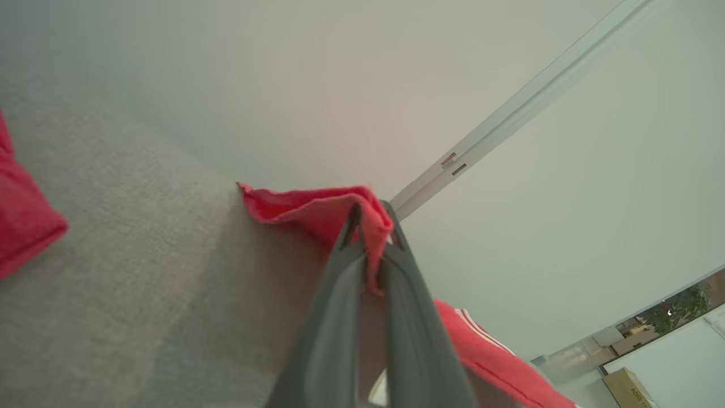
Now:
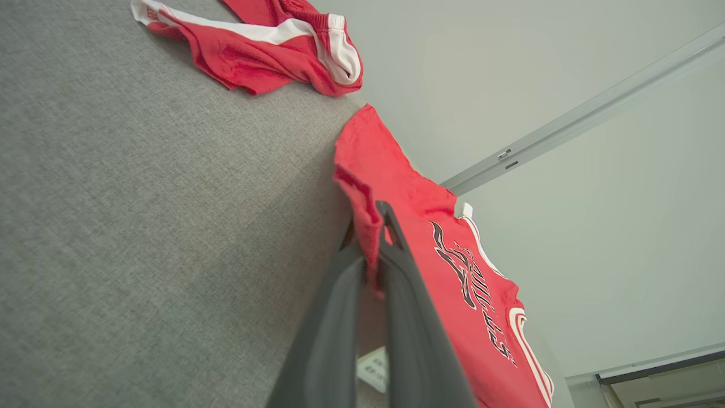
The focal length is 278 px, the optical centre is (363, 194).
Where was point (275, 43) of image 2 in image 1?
out of view
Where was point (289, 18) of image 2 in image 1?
out of view
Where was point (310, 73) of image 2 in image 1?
out of view
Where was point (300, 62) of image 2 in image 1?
out of view
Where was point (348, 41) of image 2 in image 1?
out of view
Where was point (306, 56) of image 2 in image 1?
out of view
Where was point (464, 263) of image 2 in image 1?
out of view
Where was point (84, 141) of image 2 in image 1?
out of view
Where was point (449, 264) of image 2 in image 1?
out of view
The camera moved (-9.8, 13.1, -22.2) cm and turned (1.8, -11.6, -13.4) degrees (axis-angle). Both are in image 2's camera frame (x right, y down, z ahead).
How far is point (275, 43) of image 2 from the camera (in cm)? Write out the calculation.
Same point in image 1: out of view, so can't triangulate
Depth by eye ≈ 26.2 cm
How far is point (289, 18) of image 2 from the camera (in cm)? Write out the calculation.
Same point in image 1: out of view, so can't triangulate
Depth by eye ≈ 27.4 cm
